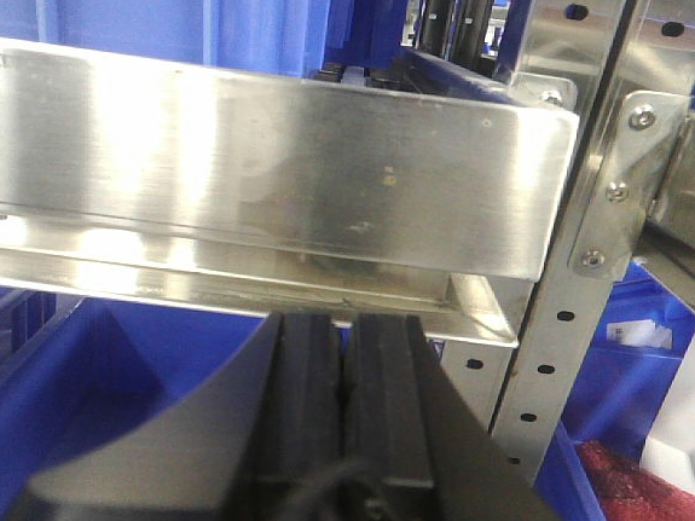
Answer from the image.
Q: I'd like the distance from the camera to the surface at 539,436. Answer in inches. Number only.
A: 18.9
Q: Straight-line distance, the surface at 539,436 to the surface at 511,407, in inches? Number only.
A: 1.5
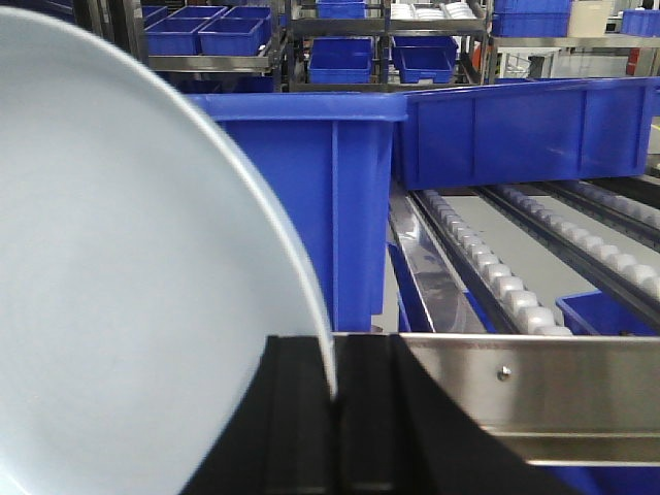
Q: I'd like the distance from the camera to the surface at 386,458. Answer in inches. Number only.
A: 3.2
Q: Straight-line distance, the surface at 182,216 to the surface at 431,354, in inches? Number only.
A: 9.4
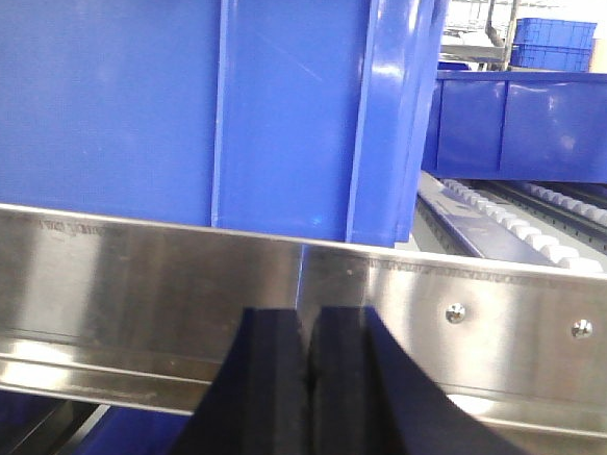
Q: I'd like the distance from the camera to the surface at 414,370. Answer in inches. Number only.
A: 3.6
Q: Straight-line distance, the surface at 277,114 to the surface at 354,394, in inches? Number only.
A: 6.8
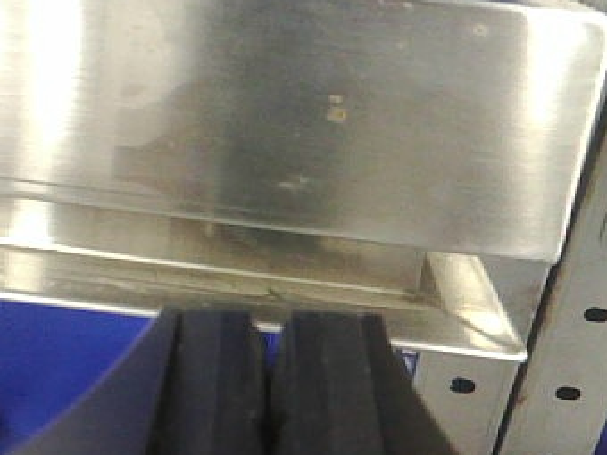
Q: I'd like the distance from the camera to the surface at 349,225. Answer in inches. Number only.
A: 9.6
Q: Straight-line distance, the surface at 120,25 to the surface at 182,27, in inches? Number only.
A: 0.6
